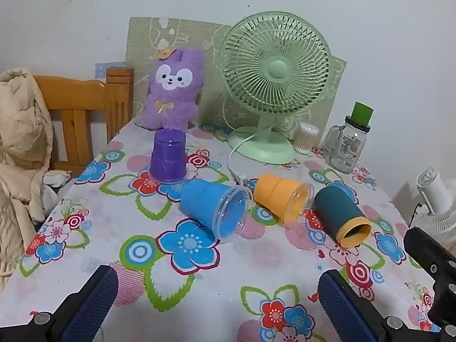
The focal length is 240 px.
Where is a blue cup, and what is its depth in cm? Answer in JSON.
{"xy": [221, 206], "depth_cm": 29.0}
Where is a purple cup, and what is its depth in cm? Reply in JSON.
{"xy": [169, 162], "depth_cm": 38.8}
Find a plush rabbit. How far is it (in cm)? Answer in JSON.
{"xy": [175, 79], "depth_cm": 51.4}
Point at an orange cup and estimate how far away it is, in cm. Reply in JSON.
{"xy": [284, 196], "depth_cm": 35.0}
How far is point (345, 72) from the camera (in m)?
0.547
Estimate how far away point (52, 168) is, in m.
0.693
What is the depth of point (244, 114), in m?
0.646
